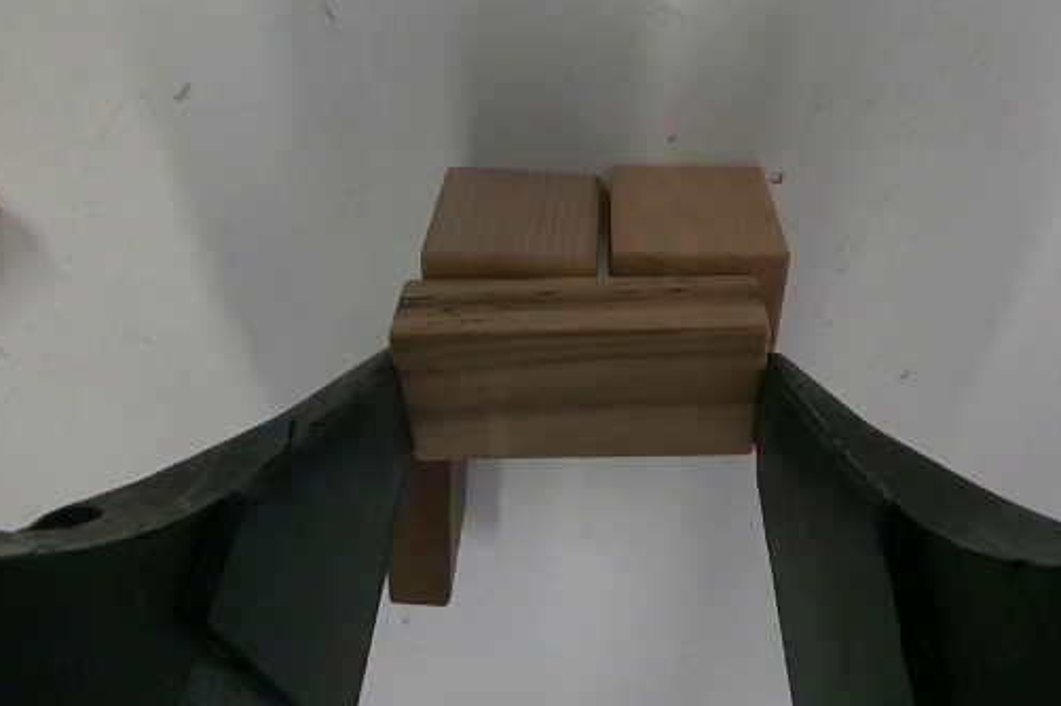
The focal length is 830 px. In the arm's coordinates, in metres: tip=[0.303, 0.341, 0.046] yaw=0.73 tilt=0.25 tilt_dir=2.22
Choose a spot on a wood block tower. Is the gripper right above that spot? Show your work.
Wood block tower: at (696, 218)
Where the gripper would land: (583, 367)
Offset right in the picture: about 0.020 m
Offset up in the picture: about 0.024 m
Picture right, in the arm's axes = (cos(yaw), sin(yaw)) = (cos(0.73), sin(0.73)) = (0.745, 0.667)
Picture up, in the arm's axes = (-sin(yaw), cos(yaw)) = (-0.667, 0.745)
Move = offset right * picture right + offset up * picture up = 0.020 * (0.745, 0.667) + 0.024 * (-0.667, 0.745) = (-0.001, 0.031) m
New position = tip + move = (0.303, 0.341) + (-0.001, 0.031) = (0.302, 0.372) m
Length of the move = sqrt((-0.001)^2 + 0.031^2) = 0.031 m
Lined up (within 0.02 m)? 0.031 >= 0.02, so no
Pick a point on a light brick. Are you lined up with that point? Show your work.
Light brick: at (578, 366)
Where the gripper would land: (583, 367)
Offset right in the picture: about -0.001 m
Offset up in the picture: about 0.013 m
Picture right, in the arm's axes = (cos(yaw), sin(yaw)) = (cos(0.73), sin(0.73)) = (0.745, 0.667)
Picture up, in the arm's axes = (-sin(yaw), cos(yaw)) = (-0.667, 0.745)
Move = offset right * picture right + offset up * picture up = -0.001 * (0.745, 0.667) + 0.013 * (-0.667, 0.745) = (-0.009, 0.009) m
New position = tip + move = (0.303, 0.341) + (-0.009, 0.009) = (0.294, 0.350) m
Length of the move = sqrt((-0.009)^2 + 0.009^2) = 0.013 m
Lined up (within 0.02 m)? 0.013 < 0.02, so yes
